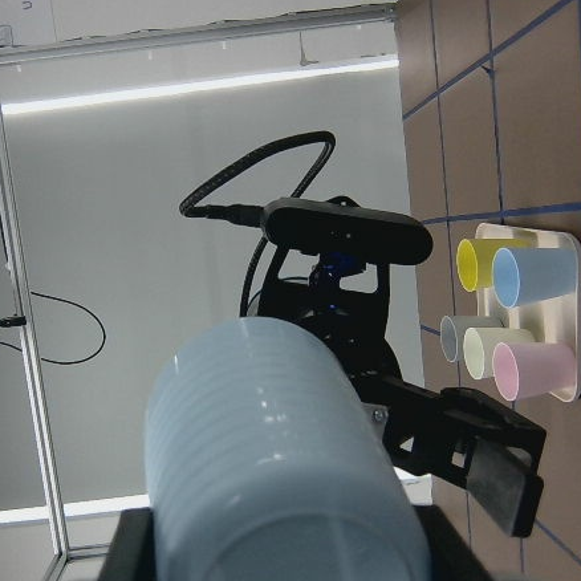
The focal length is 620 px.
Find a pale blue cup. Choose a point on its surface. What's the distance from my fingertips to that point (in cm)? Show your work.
Where the fingertips would meet: at (281, 537), depth ≈ 16.0 cm
Pale blue cup: at (529, 275), depth ≈ 73.8 cm
Ahead = object depth − fingertip depth = 73.8 − 16.0 = 57.8 cm
Right of the fingertips ≈ 34.0 cm
Down from the fingertips ≈ -10.6 cm
Distance = √(ahead² + right² + down²) = √(57.8² + 34.0² + (-10.6)²) = 67.9 cm
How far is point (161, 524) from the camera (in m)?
0.133
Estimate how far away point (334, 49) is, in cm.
184.5
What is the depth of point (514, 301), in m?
0.764
